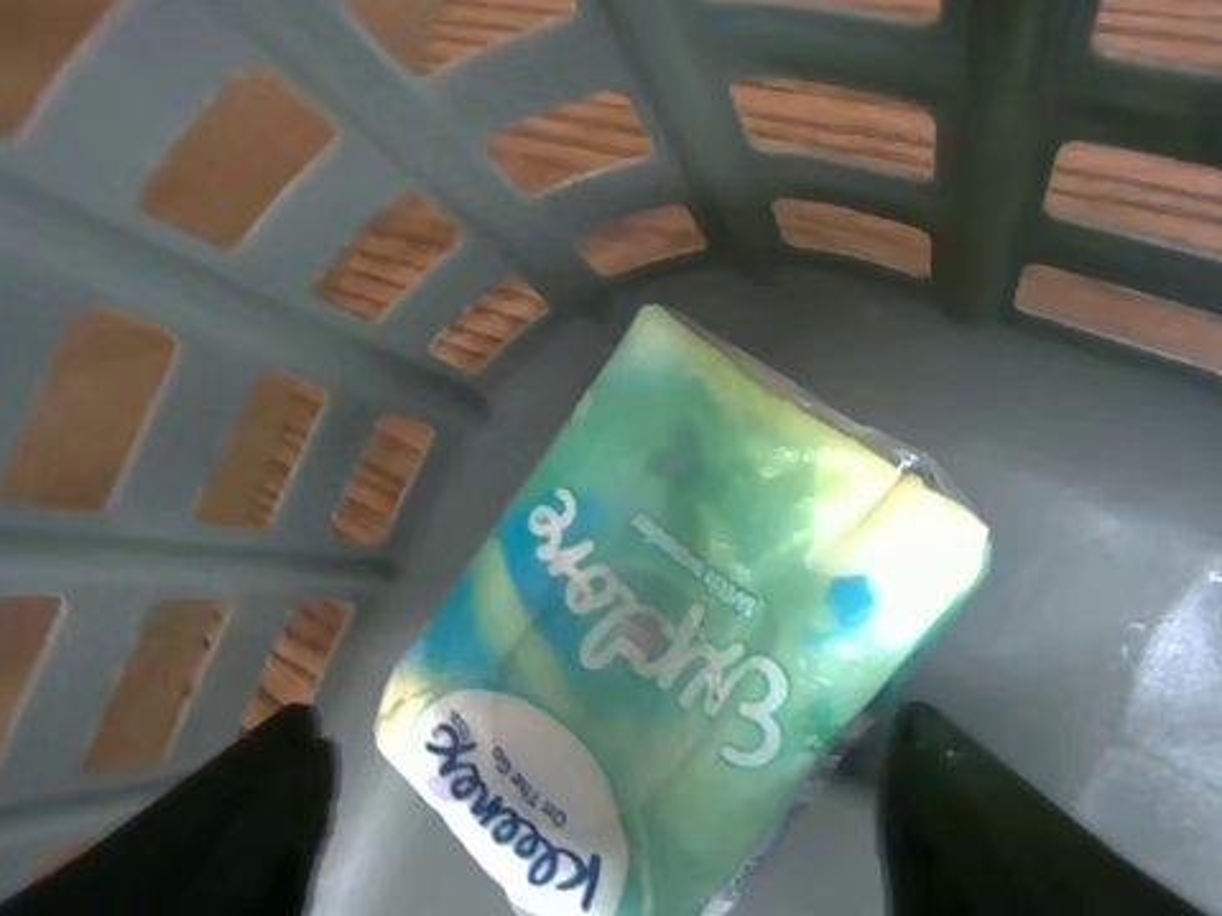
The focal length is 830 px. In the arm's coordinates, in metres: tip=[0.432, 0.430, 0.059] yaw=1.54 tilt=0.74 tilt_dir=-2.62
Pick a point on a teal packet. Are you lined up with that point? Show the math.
Teal packet: pixel (730, 557)
Going straight down, the gripper lands at: (602, 738)
Gap right in the picture ≈ 0.016 m
Gap up in the picture ≈ 0.023 m
Picture right, in the arm's axes = (cos(yaw), sin(yaw)) = (cos(1.54), sin(1.54)) = (0.031, 1.000)
Picture up, in the arm's axes = (-sin(yaw), cos(yaw)) = (-1.000, 0.031)
Move = gap right × picture right + gap up × picture up = 0.016 × (0.031, 1.000) + 0.023 × (-1.000, 0.031) = (-0.023, 0.017) m
Target = tip + move = (0.432, 0.430) + (-0.023, 0.017) = (0.409, 0.447) m
Length of the move = √((-0.023)² + 0.017²) = 0.029 m
Lined up (within 0.02 m)? 0.029 ≥ 0.02, so no
